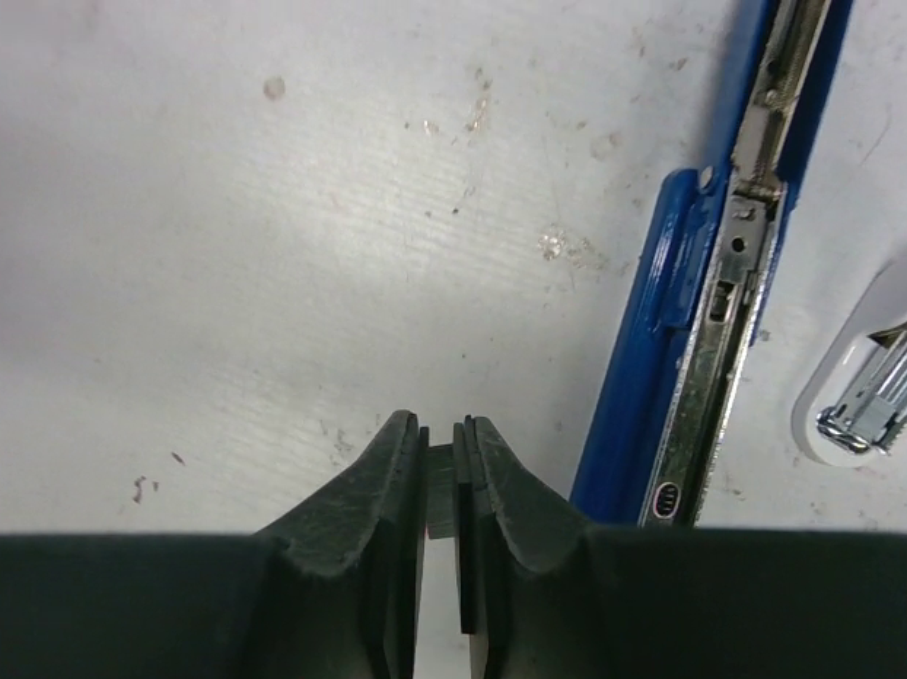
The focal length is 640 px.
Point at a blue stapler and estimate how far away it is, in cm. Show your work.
Location: (725, 204)
Edges: (647, 236), (770, 275)
Apparent size = sqrt((770 - 647)^2 + (275 - 236)^2) = 129 px
Actual size: about 3.6 cm
Distance from the camera = focal length * actual size / apparent size = 640 * 3.6 / 129 = 17.9 cm
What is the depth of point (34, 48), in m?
0.186
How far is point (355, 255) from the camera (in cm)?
19.3
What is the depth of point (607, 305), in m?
0.195
